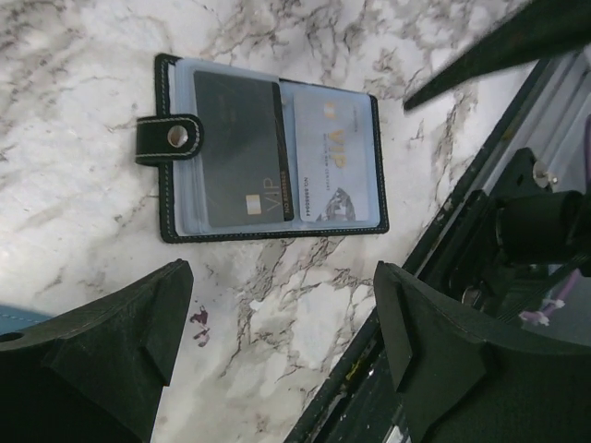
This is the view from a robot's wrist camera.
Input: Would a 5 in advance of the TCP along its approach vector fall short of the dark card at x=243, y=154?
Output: No
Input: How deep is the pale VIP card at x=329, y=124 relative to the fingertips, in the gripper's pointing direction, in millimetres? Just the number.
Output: 129
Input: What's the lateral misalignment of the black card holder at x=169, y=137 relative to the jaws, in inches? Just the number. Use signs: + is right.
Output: -2.1
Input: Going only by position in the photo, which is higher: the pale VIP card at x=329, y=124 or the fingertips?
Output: The pale VIP card at x=329, y=124
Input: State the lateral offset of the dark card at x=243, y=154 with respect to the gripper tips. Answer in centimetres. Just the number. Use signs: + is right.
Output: -2.5
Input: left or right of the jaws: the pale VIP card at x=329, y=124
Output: right
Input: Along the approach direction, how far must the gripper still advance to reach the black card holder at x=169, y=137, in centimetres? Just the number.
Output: 5.6
